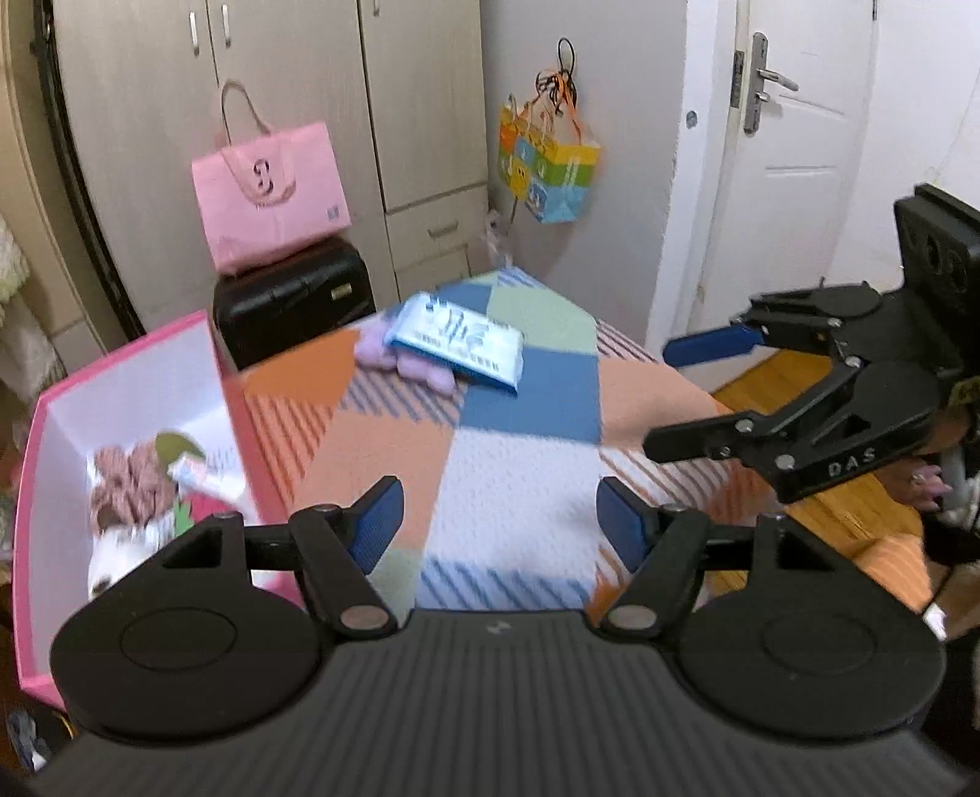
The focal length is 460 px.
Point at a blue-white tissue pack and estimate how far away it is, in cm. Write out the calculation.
Location: (456, 339)
Opposite edges: (397, 314), (522, 366)
Size in the image = sqrt((522 - 397)^2 + (366 - 314)^2) = 135 px
Real size ≈ 12.7 cm
Depth = focal length * real size / size in the image = 460 * 12.7 / 135 = 43.3 cm
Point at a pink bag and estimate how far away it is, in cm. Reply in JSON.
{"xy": [269, 190], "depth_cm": 82.1}
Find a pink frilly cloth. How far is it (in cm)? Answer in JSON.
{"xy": [131, 484], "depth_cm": 29.5}
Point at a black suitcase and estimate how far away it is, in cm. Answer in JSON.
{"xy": [293, 300], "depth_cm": 88.0}
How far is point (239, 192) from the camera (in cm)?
79.0
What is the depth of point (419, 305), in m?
0.426
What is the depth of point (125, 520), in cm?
26.8
